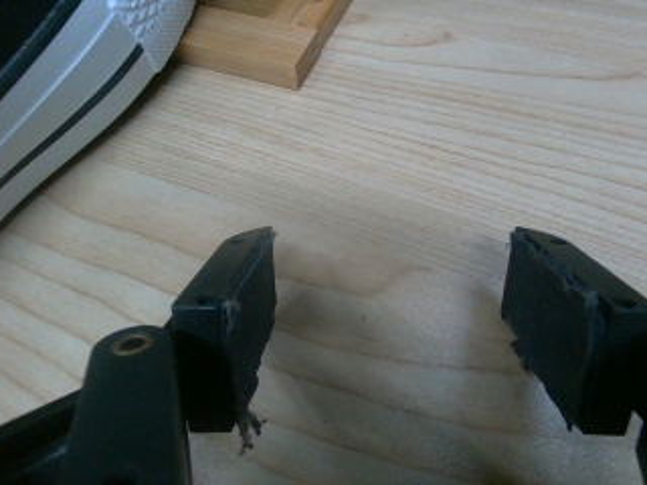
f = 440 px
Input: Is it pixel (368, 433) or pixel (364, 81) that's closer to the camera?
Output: pixel (368, 433)
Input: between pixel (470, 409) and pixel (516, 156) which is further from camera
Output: pixel (516, 156)
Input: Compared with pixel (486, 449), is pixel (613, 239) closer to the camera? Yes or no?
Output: no
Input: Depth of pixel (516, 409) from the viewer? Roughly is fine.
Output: 94 millimetres
